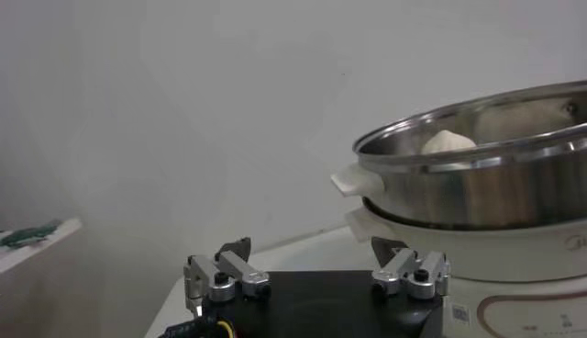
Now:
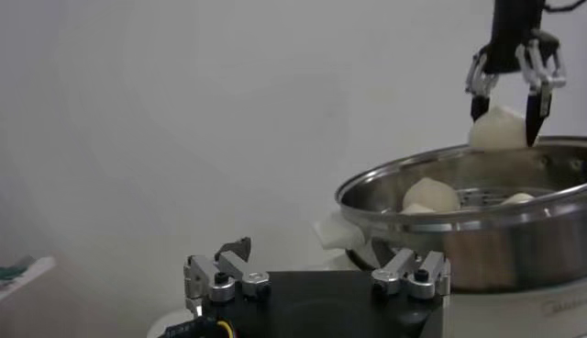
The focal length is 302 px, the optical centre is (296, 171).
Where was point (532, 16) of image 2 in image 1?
out of view
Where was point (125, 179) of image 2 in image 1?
[143, 143]
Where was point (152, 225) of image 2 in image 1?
[172, 187]
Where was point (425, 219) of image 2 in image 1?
[445, 158]
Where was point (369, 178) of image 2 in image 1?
[386, 133]
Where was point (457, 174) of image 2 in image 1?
[476, 128]
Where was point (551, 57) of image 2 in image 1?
out of view
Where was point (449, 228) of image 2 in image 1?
[469, 166]
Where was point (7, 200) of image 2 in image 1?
[35, 165]
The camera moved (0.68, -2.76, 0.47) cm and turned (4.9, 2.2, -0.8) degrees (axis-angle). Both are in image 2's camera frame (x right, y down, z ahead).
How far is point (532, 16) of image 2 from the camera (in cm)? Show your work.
Same point in image 1: out of view, so can't triangulate
Estimated depth ≈ 34.1 cm
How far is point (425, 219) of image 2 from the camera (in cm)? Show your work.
Same point in image 1: (445, 158)
Lens distortion: small
Without the rotation = (445, 158) rotated by (-4.9, -2.2, 0.8) degrees = (431, 186)
Parallax in y = 186 - 219 = -33 px
Pixels from centre = 186 - 171 = 15 px
Depth = (focal length * move down - pixels from centre * move ahead) / parallax = (302 * (-2.76) - 15 * 0.47) / (-33) = (-833.52 - 7.05) / (-33) = -840.57 / (-33) = 25.5 cm
